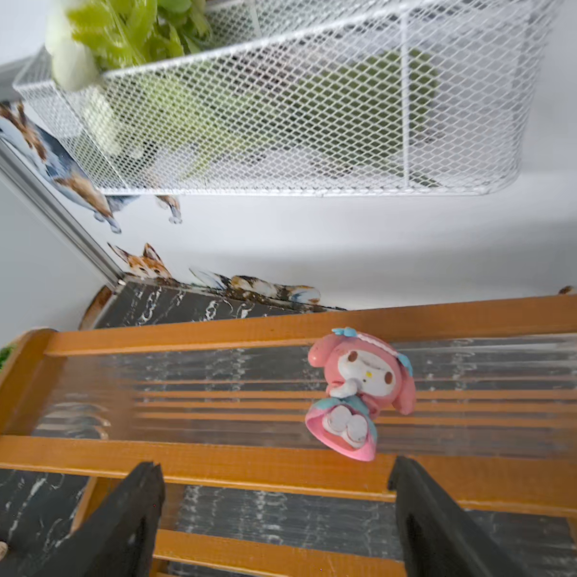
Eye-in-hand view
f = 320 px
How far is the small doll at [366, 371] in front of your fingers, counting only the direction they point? ~69 mm.
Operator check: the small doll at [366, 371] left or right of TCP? Right.
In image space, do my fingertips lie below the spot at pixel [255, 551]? No.
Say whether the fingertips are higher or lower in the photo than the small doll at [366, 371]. Lower.
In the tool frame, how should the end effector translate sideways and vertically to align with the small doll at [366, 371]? 44 mm to the right, 20 mm down.
